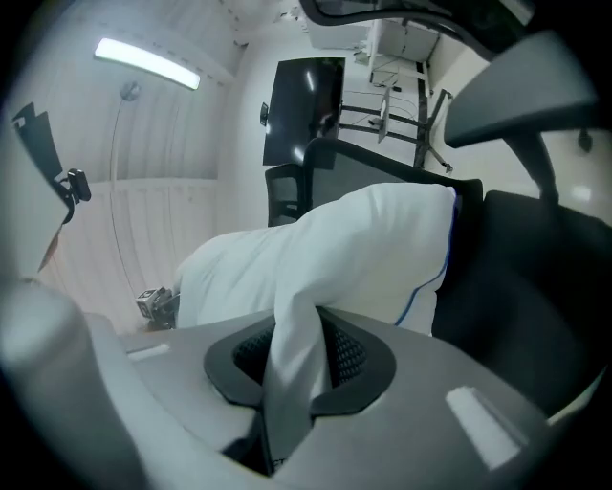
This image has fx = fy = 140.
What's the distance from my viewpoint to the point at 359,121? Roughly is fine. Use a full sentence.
Relative to the camera, the point at 359,121 sits at a depth of 114 centimeters.
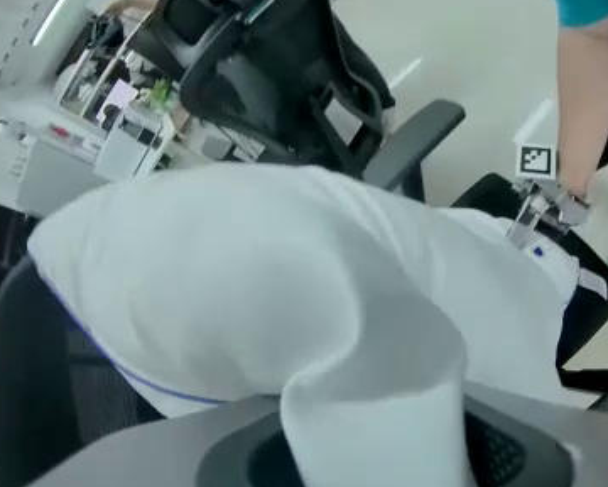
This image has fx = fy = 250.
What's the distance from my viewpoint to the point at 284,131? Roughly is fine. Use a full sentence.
Relative to the camera, the point at 284,131 sits at a depth of 80 centimeters.
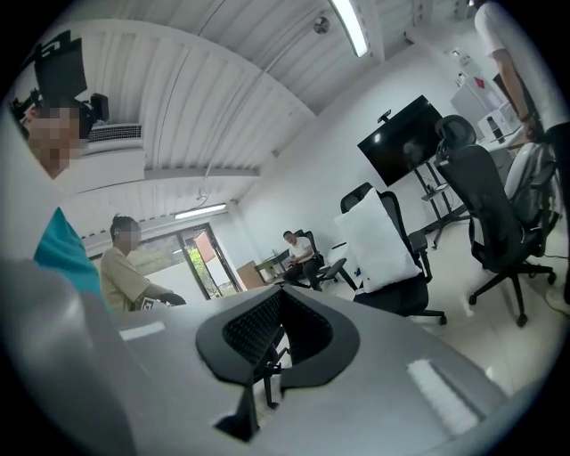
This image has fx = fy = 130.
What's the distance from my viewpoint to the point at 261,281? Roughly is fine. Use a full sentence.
Relative to the camera, the point at 261,281 sits at a depth of 357 centimeters.
